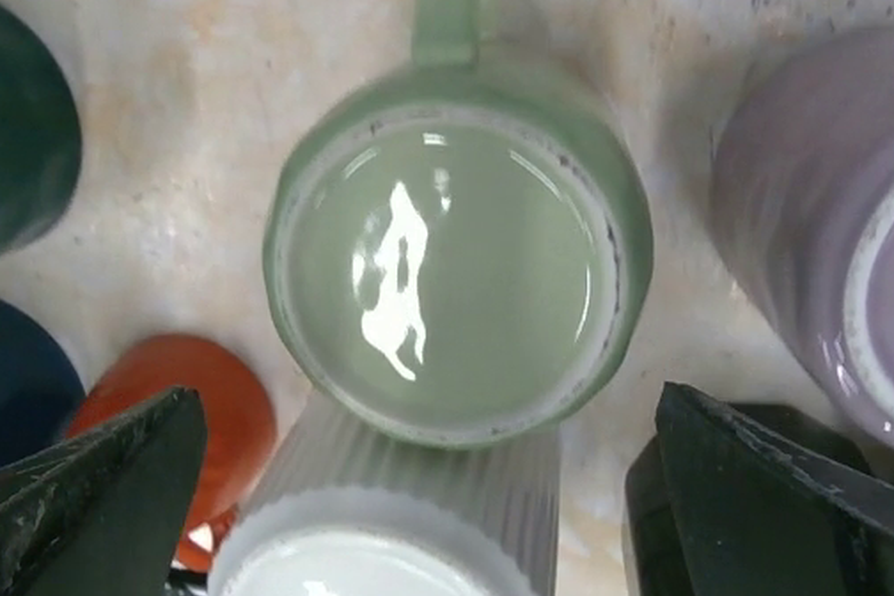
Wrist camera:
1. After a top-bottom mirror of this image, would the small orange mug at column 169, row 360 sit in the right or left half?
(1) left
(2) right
1
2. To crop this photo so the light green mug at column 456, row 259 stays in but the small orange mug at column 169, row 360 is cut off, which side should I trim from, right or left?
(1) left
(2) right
1
